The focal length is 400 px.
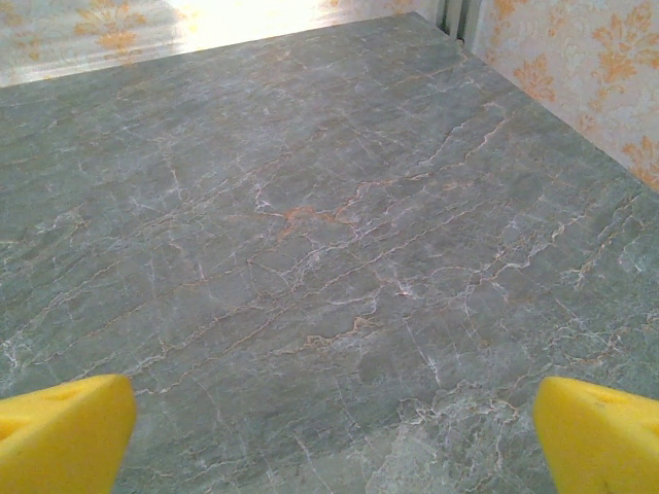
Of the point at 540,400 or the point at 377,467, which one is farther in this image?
the point at 377,467

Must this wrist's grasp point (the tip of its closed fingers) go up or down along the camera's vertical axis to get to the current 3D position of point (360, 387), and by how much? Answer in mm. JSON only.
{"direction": "down", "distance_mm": 25}

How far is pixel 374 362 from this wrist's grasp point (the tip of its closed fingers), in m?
0.084

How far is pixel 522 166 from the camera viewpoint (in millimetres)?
256

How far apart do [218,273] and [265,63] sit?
0.794 feet

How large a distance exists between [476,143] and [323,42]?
0.207 m

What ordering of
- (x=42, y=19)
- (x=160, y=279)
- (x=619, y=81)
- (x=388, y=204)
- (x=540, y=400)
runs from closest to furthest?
(x=540, y=400) → (x=160, y=279) → (x=388, y=204) → (x=619, y=81) → (x=42, y=19)

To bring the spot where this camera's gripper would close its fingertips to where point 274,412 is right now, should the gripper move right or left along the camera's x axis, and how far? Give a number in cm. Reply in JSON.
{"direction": "left", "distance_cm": 2.4}

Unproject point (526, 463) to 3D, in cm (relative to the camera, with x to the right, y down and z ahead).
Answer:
(7.0, 8.0, 14.5)

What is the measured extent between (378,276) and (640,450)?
0.144 meters

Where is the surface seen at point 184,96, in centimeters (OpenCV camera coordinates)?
(-12.6, -12.4, 33.8)

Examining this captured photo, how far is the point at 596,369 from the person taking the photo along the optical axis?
0.167 meters

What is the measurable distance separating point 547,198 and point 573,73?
0.171 metres

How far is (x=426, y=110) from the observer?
0.305 meters

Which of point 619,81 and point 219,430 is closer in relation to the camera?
point 219,430

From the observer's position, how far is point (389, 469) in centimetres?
14.6

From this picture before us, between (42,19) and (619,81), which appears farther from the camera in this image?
(42,19)

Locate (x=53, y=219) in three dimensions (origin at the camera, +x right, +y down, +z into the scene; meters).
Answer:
(-0.173, -0.015, 0.245)

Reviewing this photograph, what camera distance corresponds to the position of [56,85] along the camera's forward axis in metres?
0.363

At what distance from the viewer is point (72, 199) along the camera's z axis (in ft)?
0.843

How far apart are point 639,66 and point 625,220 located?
5.50 inches

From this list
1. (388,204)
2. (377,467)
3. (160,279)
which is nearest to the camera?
(377,467)

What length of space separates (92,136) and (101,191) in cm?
7.4

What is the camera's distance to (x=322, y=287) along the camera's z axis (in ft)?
0.661

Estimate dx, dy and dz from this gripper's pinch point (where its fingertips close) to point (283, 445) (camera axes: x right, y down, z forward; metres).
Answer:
(-0.020, 0.042, 0.061)

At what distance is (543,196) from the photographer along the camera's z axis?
23.7cm

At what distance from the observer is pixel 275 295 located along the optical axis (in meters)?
0.200
